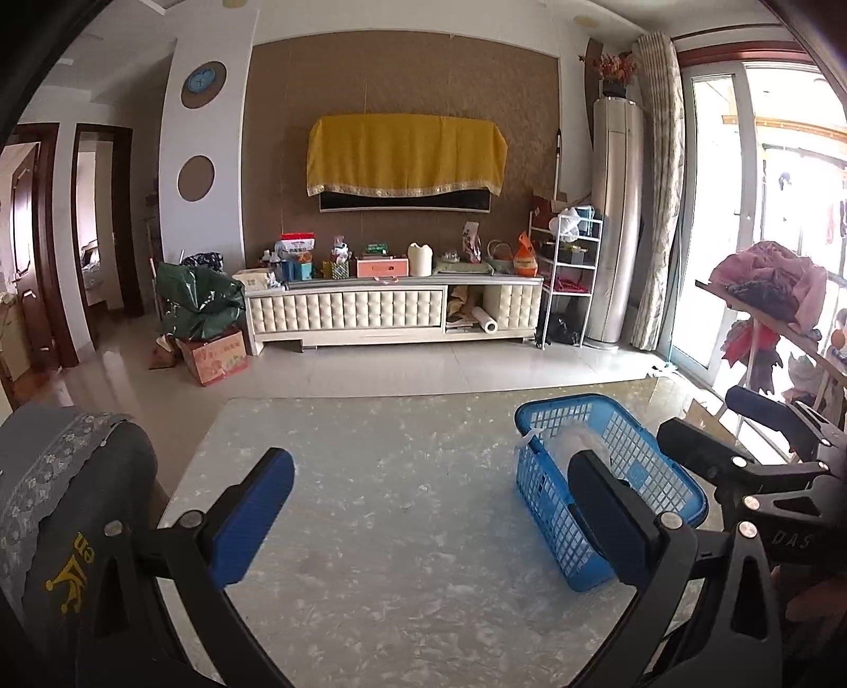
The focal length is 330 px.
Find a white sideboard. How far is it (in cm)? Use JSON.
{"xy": [318, 311], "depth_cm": 160.8}
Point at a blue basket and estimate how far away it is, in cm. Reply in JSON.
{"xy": [654, 476], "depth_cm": 31.0}
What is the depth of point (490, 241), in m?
1.87
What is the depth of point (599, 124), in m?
1.43
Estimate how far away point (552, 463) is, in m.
0.32
